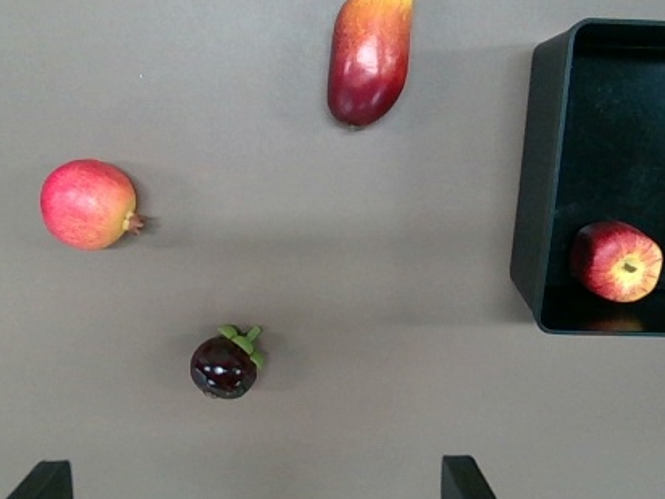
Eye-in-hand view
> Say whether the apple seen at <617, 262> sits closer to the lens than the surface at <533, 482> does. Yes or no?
yes
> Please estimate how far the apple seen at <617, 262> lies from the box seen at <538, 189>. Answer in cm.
Estimated: 9.4 cm.
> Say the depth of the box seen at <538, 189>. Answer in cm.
Roughly 51.8 cm.
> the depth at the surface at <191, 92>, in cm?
It's 54.3 cm away.
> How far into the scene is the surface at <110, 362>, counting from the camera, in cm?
60.6 cm, roughly.
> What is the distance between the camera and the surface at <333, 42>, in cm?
51.0 cm from the camera.
